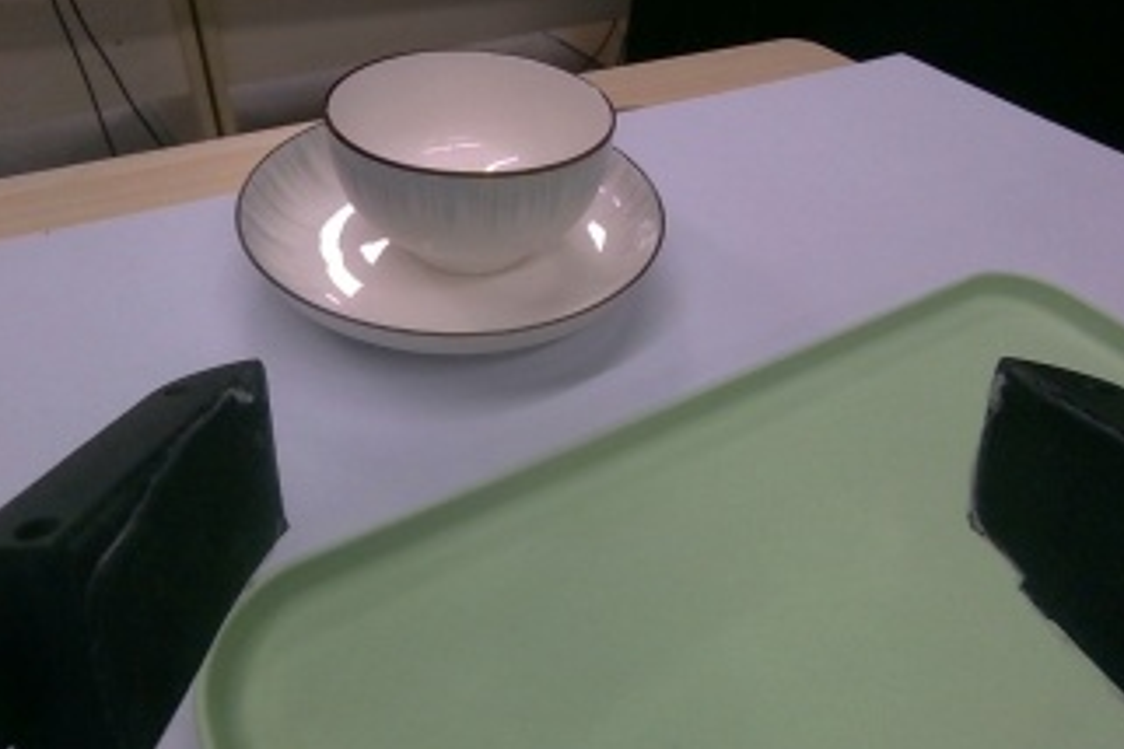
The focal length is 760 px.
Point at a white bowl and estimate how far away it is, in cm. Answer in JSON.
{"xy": [470, 131], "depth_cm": 34.7}
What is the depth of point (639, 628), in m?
0.217
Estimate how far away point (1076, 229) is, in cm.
41.7
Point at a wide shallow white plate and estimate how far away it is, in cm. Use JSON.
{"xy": [372, 295], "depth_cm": 31.6}
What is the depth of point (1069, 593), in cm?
7.6
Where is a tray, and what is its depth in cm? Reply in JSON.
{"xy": [723, 589], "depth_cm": 22.9}
